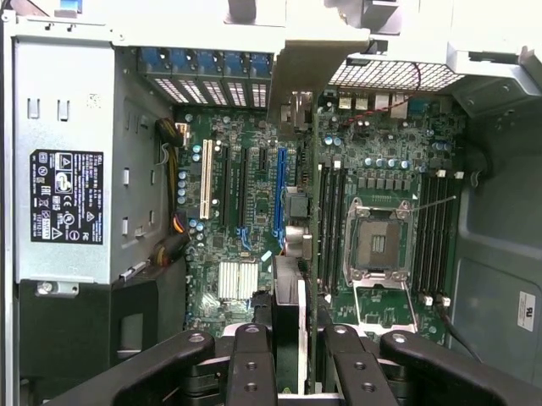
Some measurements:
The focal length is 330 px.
[request] Q: distance between the gpu located at (288, 321) and the CPU socket located at (377, 241)?
[reply] roughly 285mm
[request] How far off is the point at (470, 188) from whoever took this picture?
[reply] roughly 368mm
[request] What distance separates the CPU socket located at (377, 241) from the camera?
[reply] roughly 379mm
[request] How far does the motherboard located at (254, 169) lie from the point of view of this shot?
[reply] roughly 373mm
[request] distance from camera to the gpu located at (288, 321)?
[reply] roughly 118mm
